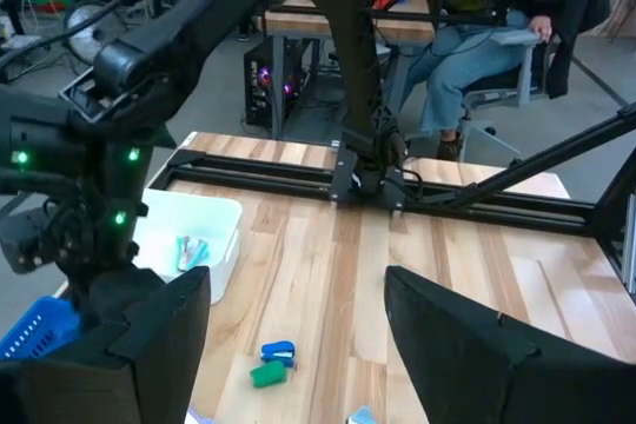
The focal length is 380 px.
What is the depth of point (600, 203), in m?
0.575
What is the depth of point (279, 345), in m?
0.443
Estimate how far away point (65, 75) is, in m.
3.505
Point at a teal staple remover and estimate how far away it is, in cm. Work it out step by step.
Pixel: (190, 245)
Endpoints: (177, 254), (206, 254)
Size in the image = 206 - 177 = 29 px
Actual size ≈ 4.4 cm
Distance = focal length · actual size / size in the image = 380 · 4.4 / 29 = 57.7 cm
